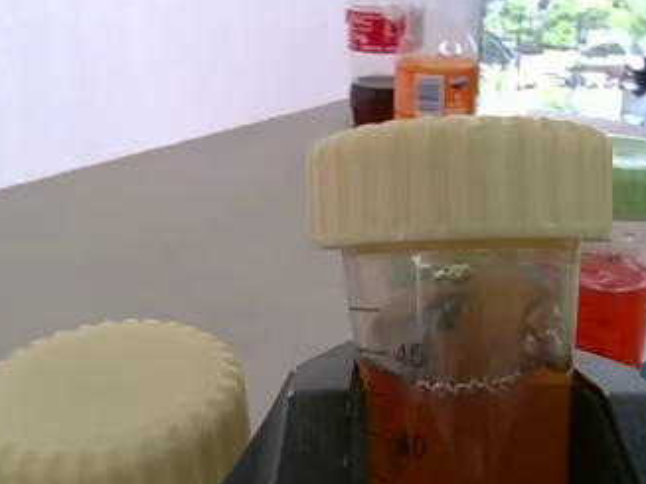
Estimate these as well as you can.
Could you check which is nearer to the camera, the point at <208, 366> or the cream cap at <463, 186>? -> The cream cap at <463, 186>
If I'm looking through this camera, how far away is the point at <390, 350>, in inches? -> Roughly 3.3 inches
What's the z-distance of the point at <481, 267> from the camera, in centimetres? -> Roughly 7.9 centimetres
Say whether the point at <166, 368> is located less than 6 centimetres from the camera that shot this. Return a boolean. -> False
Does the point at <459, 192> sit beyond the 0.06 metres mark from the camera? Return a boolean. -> True
